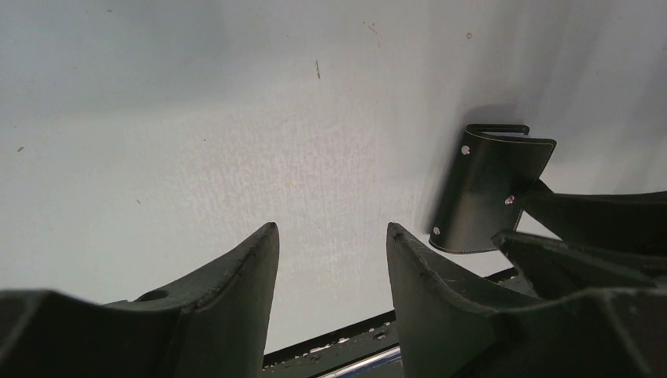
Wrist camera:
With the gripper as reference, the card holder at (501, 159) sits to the right.
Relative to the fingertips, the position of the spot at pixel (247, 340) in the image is lower.
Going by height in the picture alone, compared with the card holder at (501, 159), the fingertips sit lower.
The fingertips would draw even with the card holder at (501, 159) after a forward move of 9.4 cm.
